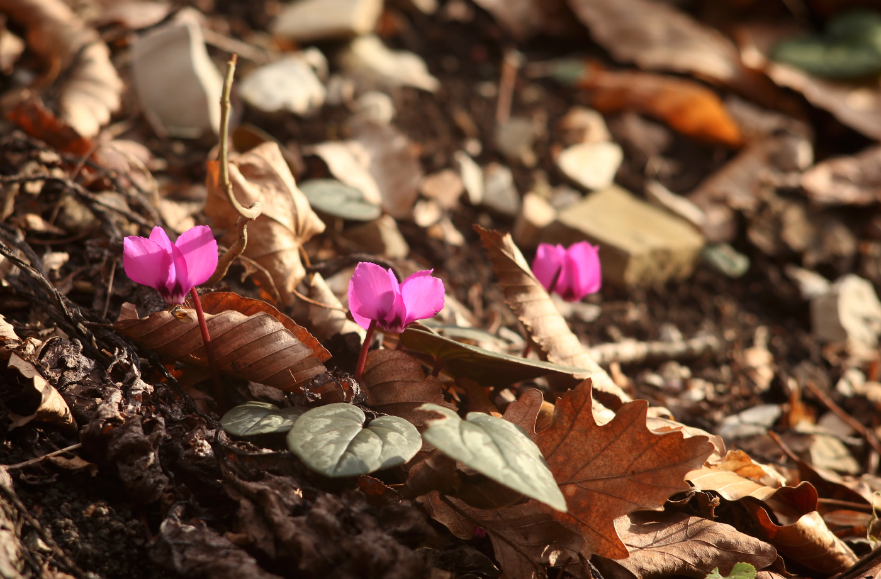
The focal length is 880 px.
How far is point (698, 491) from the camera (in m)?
0.194
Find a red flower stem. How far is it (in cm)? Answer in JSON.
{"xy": [209, 354], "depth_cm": 18.3}
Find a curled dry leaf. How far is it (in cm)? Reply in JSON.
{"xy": [229, 344], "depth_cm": 18.7}
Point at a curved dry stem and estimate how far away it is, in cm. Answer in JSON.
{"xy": [224, 147], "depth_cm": 18.0}
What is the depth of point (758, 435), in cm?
25.5
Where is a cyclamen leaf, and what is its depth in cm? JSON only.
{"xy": [494, 451], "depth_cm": 15.9}
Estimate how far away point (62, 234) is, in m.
0.231
